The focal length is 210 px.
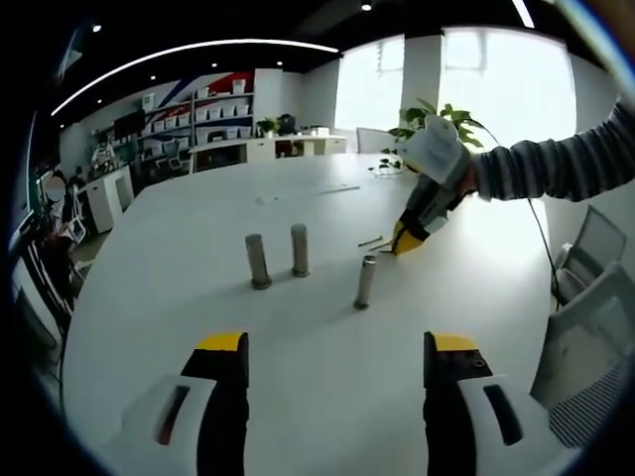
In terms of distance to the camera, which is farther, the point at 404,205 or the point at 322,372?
the point at 404,205

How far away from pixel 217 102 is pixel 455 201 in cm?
548.0

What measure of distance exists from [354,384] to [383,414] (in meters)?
0.038

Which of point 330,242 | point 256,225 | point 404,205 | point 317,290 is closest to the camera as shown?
point 317,290

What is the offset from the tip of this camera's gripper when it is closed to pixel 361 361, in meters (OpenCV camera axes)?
(0.024, 0.049, 0.053)

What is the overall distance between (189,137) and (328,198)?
498.7 centimetres

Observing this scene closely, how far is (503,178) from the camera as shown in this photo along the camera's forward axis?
0.198 meters

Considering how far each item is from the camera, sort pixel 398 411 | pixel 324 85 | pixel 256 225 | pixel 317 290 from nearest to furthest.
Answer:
pixel 398 411, pixel 317 290, pixel 256 225, pixel 324 85

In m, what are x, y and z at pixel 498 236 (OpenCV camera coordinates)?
(0.422, -0.016, 0.406)

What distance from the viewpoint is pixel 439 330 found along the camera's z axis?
0.639 ft

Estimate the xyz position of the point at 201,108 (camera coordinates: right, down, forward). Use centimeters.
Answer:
(-300.2, -312.9, 346.8)

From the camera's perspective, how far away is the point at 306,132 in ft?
11.676

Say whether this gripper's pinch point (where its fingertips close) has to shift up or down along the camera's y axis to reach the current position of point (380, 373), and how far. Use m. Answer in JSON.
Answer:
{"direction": "down", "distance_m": 0.057}

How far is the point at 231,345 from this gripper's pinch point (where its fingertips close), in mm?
61

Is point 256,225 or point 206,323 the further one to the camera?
point 256,225

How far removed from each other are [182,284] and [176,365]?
0.124 m

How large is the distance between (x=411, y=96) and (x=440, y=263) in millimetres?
3040

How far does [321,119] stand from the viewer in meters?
4.445

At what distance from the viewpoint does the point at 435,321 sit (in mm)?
206

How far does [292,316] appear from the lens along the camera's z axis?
20.9cm

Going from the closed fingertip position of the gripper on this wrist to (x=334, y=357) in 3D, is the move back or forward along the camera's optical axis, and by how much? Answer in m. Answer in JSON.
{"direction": "forward", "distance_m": 0.056}

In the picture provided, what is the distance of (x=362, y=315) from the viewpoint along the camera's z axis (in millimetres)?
215

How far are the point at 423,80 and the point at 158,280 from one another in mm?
3244

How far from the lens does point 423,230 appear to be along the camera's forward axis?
0.883ft

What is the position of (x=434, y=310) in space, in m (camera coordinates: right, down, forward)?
(0.123, 0.081, 0.220)

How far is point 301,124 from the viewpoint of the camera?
508.6 centimetres

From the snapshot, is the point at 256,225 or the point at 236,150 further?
the point at 236,150
